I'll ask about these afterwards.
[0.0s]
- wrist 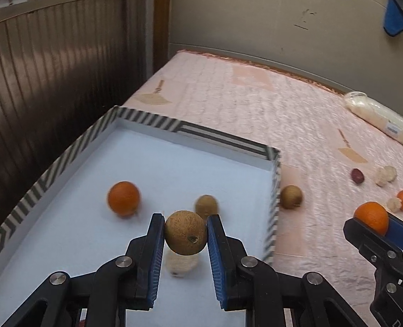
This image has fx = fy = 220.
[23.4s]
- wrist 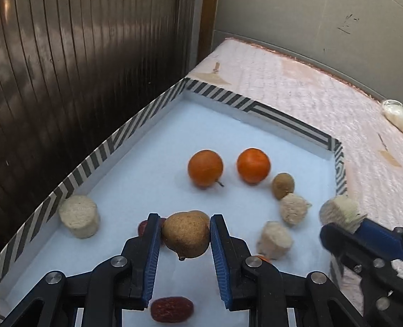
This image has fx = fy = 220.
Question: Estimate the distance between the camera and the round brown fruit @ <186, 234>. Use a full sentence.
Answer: The estimated depth of the round brown fruit @ <186, 234> from the camera is 108 millimeters.

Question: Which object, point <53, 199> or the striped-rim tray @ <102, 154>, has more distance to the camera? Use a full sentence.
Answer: Looking at point <53, 199> and the striped-rim tray @ <102, 154>, the one further back is the striped-rim tray @ <102, 154>.

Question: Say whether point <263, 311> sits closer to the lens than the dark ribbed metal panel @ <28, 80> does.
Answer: Yes

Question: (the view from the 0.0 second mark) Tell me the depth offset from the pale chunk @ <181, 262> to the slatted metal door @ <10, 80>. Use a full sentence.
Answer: Taking the pale chunk @ <181, 262> as the reference, the slatted metal door @ <10, 80> is farther away by 58 millimeters.

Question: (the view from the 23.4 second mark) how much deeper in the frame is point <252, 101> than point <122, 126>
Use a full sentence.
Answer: Along the optical axis, point <252, 101> lies beyond point <122, 126> by 69 millimeters.

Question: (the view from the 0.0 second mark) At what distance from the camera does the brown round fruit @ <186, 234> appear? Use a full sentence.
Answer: Looking through the camera, the brown round fruit @ <186, 234> is about 109 millimeters away.

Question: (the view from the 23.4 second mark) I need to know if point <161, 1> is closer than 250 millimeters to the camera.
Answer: No

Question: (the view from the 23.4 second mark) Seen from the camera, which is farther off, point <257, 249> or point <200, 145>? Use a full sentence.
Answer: Of point <257, 249> and point <200, 145>, the one farther from the camera is point <200, 145>.

